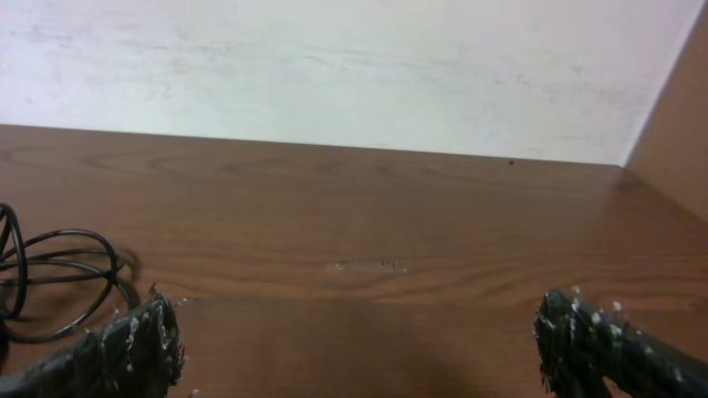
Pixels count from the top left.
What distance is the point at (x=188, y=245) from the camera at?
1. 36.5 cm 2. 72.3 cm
1
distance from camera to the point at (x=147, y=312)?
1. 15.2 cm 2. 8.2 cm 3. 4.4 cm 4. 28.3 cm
2
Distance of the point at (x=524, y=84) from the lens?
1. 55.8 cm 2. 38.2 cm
1
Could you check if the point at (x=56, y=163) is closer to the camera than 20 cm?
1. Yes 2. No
2
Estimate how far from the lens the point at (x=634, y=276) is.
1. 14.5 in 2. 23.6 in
1
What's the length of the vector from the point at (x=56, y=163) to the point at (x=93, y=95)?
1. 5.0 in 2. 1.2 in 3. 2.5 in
1
